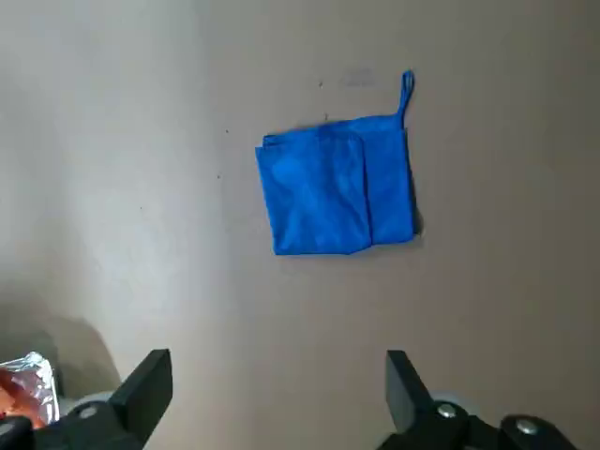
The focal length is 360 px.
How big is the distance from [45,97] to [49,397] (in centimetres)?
44.7

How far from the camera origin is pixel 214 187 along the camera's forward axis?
17.73 inches

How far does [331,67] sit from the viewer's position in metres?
0.395

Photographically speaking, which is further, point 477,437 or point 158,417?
point 158,417

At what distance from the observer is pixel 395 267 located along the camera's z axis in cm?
44.1

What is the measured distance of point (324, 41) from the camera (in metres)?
0.390

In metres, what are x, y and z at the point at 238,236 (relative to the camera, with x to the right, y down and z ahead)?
(-0.079, 0.013, 0.461)

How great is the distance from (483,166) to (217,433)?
0.521 m

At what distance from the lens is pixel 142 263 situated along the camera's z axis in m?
0.492

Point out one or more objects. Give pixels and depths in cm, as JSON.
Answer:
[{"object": "blue dishcloth", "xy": [337, 185], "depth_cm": 41.7}]

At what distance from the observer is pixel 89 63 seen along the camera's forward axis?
17.12 inches

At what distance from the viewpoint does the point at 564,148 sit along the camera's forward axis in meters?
0.381

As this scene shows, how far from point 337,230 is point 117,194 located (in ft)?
0.949

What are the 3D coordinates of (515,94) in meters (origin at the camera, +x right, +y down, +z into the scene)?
(0.223, -0.138, 0.375)

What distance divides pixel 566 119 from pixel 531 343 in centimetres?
26.2

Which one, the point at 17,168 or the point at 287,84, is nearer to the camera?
the point at 287,84

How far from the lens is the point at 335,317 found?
0.469m
